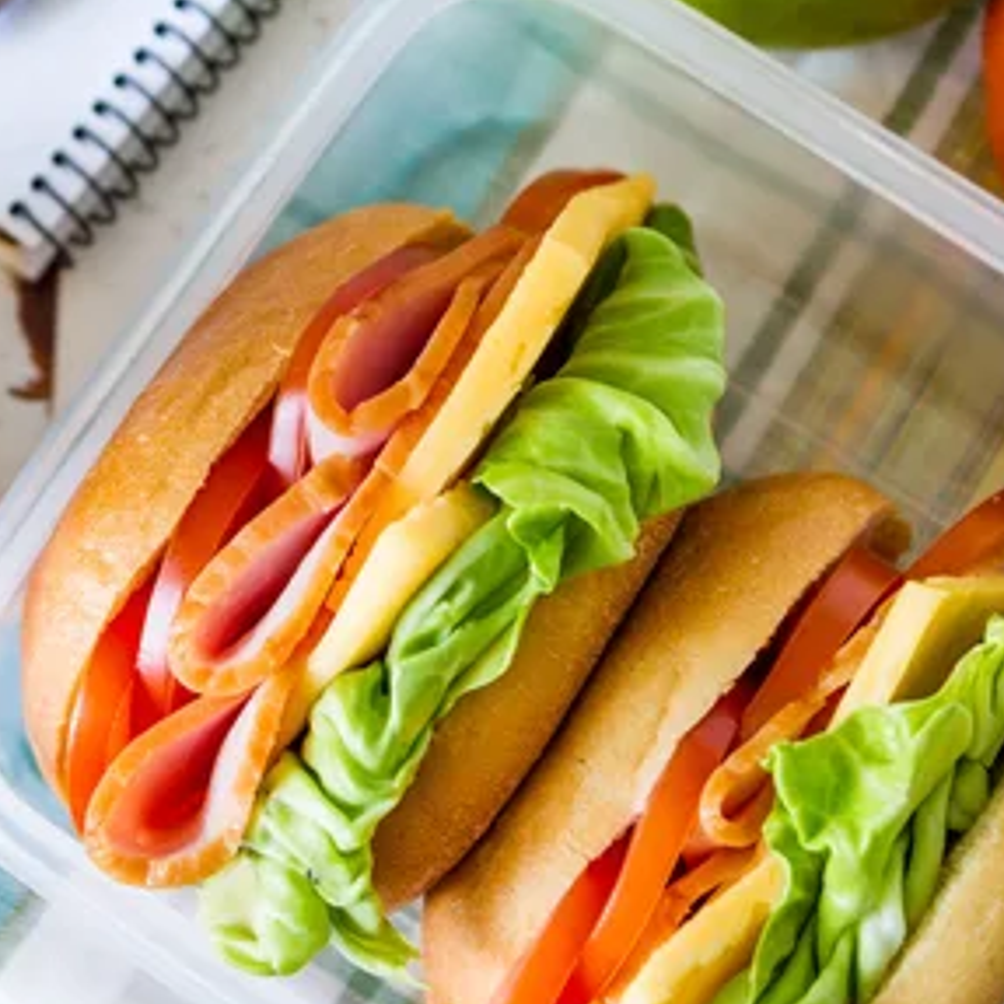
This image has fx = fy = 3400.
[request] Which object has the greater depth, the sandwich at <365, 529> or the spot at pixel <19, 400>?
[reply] the spot at pixel <19, 400>
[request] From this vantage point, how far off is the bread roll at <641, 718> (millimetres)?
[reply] around 476 mm
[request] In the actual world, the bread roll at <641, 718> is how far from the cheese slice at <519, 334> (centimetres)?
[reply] around 5.8 cm
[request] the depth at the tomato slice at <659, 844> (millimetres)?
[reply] around 468 mm
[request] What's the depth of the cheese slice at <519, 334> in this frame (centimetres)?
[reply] around 46.4 cm
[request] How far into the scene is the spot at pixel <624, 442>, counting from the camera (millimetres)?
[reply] around 468 mm
